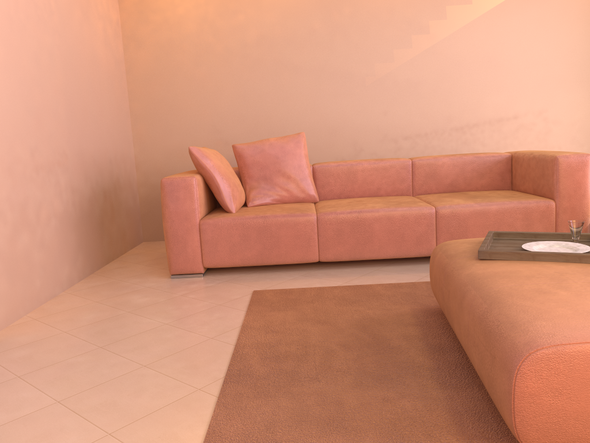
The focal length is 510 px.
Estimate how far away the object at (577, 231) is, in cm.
209.3
